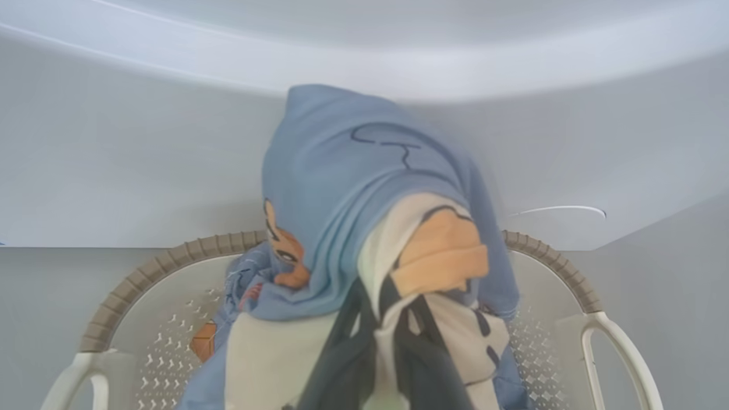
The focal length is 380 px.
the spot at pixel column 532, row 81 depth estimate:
15.2 centimeters.
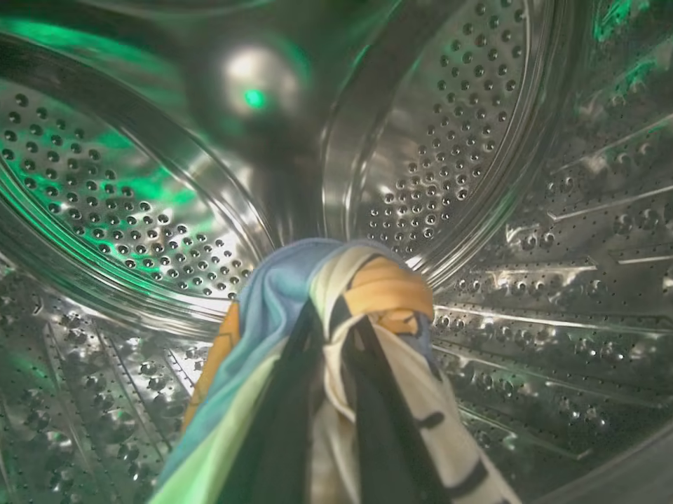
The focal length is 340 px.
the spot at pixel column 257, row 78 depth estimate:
26.1 centimeters.
